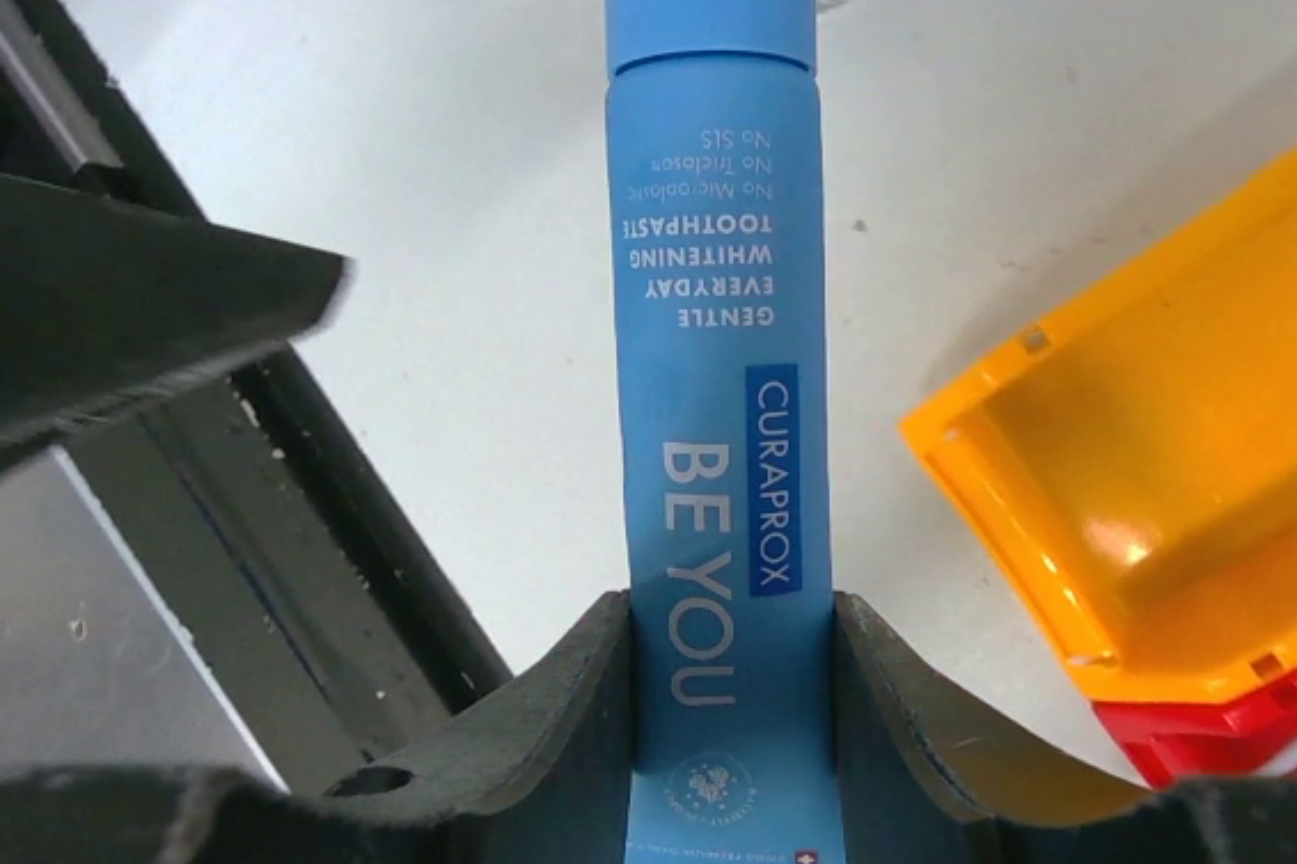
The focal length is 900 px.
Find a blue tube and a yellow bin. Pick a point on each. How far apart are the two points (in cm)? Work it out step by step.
Blue tube: at (711, 30), depth ~ 11.4 cm
Yellow bin: at (1208, 464), depth ~ 31.5 cm
Offset in the image plane ~ 17.5 cm
Depth offset = 31.5 - 11.4 = 20.1 cm
Straight-line distance = sqrt(offset in the image plane**2 + depth offset**2) = sqrt(17.5**2 + 20.1**2) = 26.7 cm
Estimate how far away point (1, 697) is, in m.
0.528
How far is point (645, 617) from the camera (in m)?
0.128
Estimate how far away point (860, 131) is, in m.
0.330
